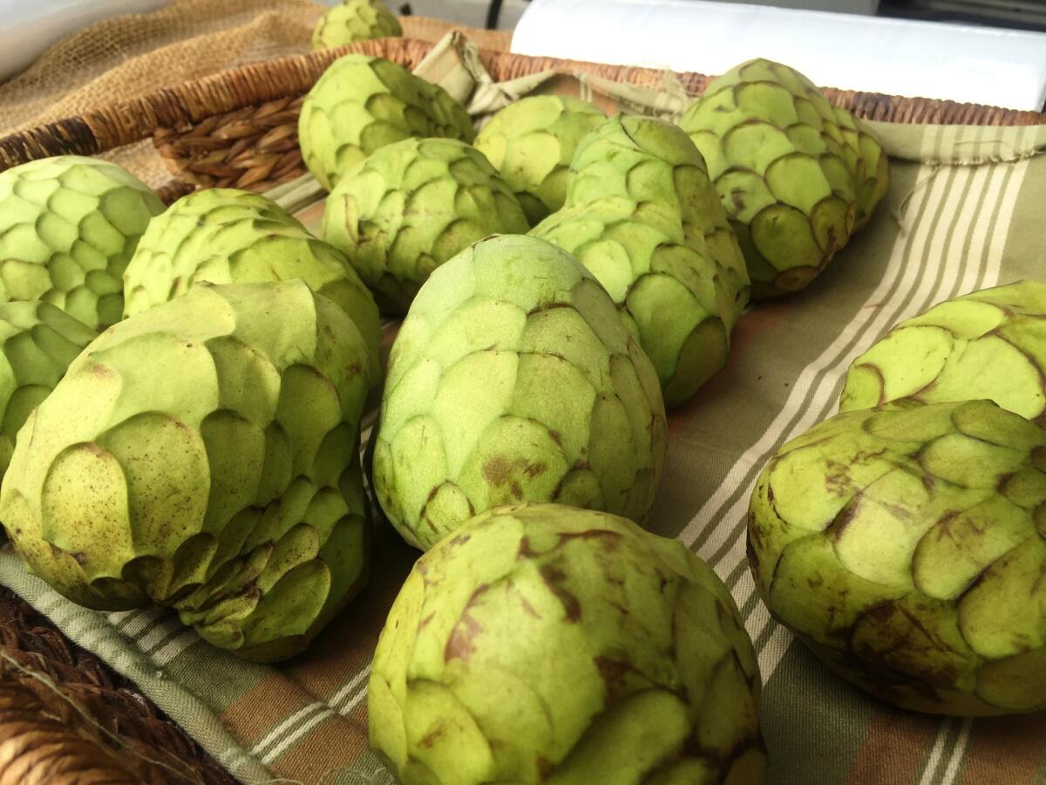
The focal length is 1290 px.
Query: How wide do my fingers need to spread to hold the large green fruit located at (514, 394)? Tell me briefly.
Result: Approximately 0.095 meters.
Query: Estimate depth: the large green fruit located at (514, 394). Tell me briefly.
Result: Roughly 0.399 meters.
